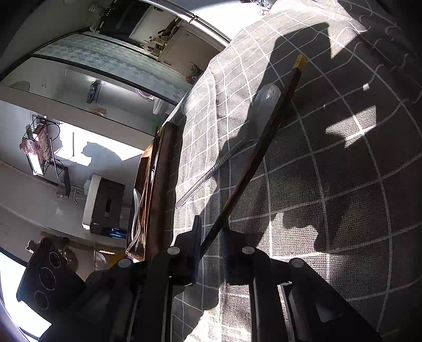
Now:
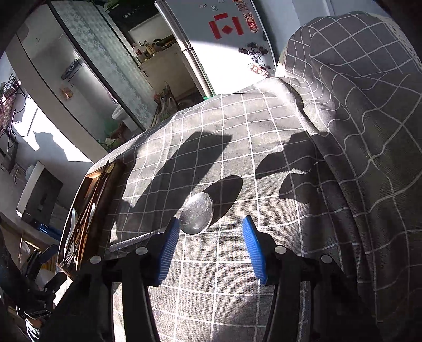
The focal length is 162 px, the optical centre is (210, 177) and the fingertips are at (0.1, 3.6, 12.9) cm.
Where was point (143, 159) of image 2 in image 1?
[192, 110]
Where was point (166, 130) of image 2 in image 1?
[206, 75]
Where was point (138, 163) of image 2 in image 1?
[189, 116]
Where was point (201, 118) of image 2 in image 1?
[235, 50]
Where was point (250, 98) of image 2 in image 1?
[271, 18]
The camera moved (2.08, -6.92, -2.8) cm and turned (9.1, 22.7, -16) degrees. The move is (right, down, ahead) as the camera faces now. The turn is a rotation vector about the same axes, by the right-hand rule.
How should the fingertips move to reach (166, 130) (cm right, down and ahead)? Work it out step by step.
Match in image 1: (206, 75)
Lens distortion: too large to triangulate
Depth ≈ 31.4 cm
Right of the camera ≈ -9.0 cm
Down from the camera ≈ -9.6 cm
Offset = (right, down, depth) - fingertips = (-9.0, -9.6, 31.4) - (0.1, 3.6, 12.9) = (-9.1, -13.2, 18.5) cm
Between the fingers? no
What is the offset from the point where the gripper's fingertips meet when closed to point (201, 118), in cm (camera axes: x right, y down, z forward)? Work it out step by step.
Match in image 1: (235, 50)
Lens distortion: too large to triangulate
Depth ≈ 29.6 cm
Right of the camera ≈ -1.7 cm
Down from the camera ≈ -11.4 cm
Offset = (right, down, depth) - fingertips = (-1.7, -11.4, 29.6) - (0.1, 3.6, 12.9) = (-1.8, -15.0, 16.7) cm
Between the fingers? no
